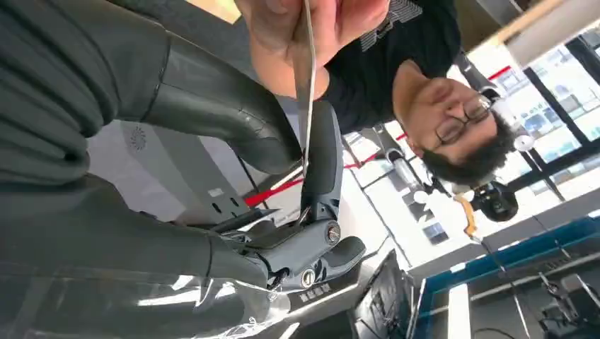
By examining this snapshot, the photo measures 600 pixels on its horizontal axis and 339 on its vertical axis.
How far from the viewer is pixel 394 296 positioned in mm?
2942

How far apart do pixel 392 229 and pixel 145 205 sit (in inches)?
157.52

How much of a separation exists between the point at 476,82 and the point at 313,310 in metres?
4.577

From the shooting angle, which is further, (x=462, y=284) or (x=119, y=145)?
(x=462, y=284)

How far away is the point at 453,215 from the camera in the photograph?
16.145 feet

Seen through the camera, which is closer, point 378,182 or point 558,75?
point 558,75

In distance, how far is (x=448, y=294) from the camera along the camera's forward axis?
10.188ft

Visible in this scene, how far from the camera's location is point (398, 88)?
733mm

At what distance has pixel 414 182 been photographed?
1741 millimetres

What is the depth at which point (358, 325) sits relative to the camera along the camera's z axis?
2.226m

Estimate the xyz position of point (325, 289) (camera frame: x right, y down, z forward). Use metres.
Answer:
(0.402, 1.951, 5.057)

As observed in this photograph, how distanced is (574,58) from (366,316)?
382.1cm

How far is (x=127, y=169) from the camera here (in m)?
2.430

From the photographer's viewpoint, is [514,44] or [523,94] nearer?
[514,44]

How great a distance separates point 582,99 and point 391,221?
121.20 inches

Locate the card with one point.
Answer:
(305,78)

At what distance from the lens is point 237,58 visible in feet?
6.492

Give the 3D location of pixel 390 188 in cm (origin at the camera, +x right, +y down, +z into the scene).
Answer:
(158.5, 29.7, 547.4)
